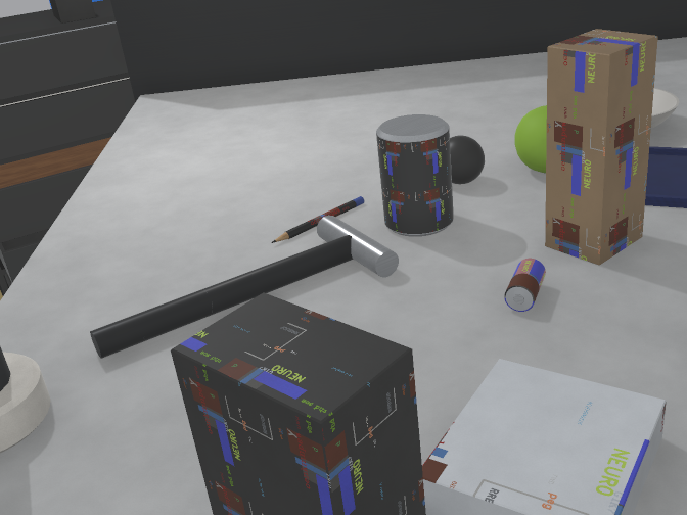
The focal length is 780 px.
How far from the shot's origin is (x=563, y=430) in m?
0.48

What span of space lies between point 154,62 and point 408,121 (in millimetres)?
745

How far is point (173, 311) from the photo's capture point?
27.10 inches

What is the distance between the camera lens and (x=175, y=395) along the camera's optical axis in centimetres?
61.6

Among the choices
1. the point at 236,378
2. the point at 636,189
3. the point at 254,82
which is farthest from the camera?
the point at 254,82

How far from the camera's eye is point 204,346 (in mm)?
377

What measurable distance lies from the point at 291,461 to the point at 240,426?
0.107 feet

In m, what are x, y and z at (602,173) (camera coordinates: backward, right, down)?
(-0.675, 0.227, -0.074)

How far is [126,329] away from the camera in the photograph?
0.67m

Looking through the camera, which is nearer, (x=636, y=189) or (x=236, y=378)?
(x=236, y=378)

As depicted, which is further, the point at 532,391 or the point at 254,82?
the point at 254,82

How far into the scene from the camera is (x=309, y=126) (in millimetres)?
1170

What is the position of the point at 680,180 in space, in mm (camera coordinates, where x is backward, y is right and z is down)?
(-856, 376, -86)

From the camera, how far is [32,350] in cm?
69.9

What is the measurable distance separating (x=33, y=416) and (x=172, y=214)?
0.38 m

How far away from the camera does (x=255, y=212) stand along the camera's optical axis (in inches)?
35.91

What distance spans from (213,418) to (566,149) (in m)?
0.45
